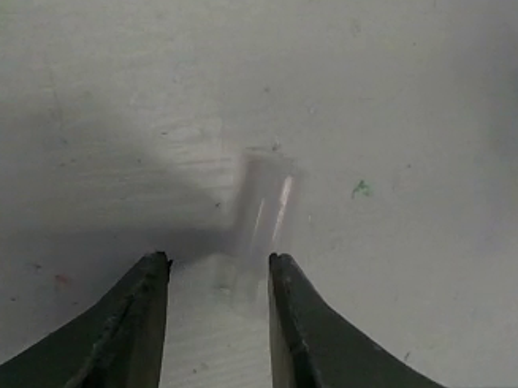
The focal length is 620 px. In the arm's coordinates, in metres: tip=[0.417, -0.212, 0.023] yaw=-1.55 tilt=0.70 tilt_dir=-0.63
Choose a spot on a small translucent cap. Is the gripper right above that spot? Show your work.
Small translucent cap: pixel (260, 203)
Going straight down, the gripper lands at: (204, 244)
Offset right in the picture ≈ 0.016 m
Offset up in the picture ≈ 0.008 m
Picture right, in the arm's axes = (cos(yaw), sin(yaw)) = (cos(-1.55), sin(-1.55)) = (0.021, -1.000)
Picture up, in the arm's axes = (-sin(yaw), cos(yaw)) = (1.000, 0.021)
Move = offset right × picture right + offset up × picture up = 0.016 × (0.021, -1.000) + 0.008 × (1.000, 0.021) = (0.008, -0.016) m
Goal = tip + move = (0.417, -0.212) + (0.008, -0.016) = (0.425, -0.228) m
Length of the move = √(0.008² + (-0.016)²) = 0.018 m
Lined up (within 0.02 m)? 0.018 < 0.02, so yes
